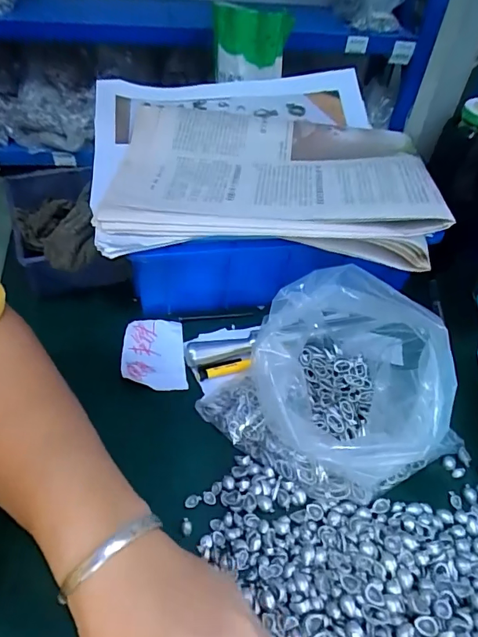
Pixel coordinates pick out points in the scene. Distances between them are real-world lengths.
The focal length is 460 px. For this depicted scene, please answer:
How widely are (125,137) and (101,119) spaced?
0.158 ft

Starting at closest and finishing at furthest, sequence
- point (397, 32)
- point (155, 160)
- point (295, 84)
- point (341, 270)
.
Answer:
point (341, 270)
point (155, 160)
point (295, 84)
point (397, 32)

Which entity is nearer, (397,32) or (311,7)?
(397,32)

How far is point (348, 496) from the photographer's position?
31.7cm

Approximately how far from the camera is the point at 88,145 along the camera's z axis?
6.861ft

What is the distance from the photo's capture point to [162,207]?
14.41 inches

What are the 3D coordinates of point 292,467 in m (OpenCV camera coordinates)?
(0.038, 0.107, 0.328)

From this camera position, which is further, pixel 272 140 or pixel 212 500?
pixel 272 140

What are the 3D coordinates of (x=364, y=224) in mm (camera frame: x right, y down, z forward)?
(97, -72, 352)

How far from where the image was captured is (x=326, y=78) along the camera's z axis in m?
0.506

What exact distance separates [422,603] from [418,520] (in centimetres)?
5.6

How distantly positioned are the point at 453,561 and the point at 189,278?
0.313 metres

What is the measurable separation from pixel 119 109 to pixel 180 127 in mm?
98

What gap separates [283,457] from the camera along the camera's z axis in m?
0.332

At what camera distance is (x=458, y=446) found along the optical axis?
357 millimetres

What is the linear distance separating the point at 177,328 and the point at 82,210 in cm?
13.8

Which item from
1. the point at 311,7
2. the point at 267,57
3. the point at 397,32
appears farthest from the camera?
the point at 311,7

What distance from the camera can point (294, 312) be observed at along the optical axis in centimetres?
35.5

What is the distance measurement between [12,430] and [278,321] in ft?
0.651

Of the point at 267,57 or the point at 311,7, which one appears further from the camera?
the point at 311,7

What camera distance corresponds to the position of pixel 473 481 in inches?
13.47

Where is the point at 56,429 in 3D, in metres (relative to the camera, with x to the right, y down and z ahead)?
(-0.104, 0.064, 0.261)

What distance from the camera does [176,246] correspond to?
1.199 ft
